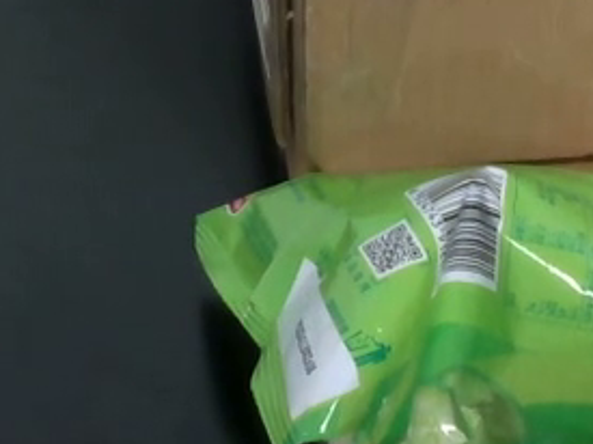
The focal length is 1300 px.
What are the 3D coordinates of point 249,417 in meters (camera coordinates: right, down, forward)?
(-0.013, 0.055, 0.369)

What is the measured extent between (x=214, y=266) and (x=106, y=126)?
4.44 inches

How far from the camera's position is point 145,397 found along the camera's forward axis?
0.374 metres

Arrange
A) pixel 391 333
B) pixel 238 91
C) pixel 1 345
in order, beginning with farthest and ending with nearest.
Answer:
pixel 238 91
pixel 1 345
pixel 391 333

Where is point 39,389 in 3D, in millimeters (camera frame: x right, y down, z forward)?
(-75, 49, 376)

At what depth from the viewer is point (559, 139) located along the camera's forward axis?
1.322ft

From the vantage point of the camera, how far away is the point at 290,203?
0.378 meters

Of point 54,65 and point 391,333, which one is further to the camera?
point 54,65

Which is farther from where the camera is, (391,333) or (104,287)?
(104,287)

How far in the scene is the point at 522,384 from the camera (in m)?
0.316

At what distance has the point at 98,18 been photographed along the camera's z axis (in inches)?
21.05

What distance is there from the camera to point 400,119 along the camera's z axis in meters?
0.388

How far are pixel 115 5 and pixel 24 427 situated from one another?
0.233 m

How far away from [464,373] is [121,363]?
11.5 cm

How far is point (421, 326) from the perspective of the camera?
0.317m

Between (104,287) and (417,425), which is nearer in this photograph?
(417,425)

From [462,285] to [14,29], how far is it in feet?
0.908

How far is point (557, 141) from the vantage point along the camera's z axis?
0.403 metres

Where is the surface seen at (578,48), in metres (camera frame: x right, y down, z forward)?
(0.081, -0.050, 0.383)

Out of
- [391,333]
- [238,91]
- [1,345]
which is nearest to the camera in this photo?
[391,333]

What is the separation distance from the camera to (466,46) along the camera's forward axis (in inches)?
14.79

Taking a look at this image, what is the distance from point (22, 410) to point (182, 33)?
207 millimetres

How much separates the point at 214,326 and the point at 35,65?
0.544ft
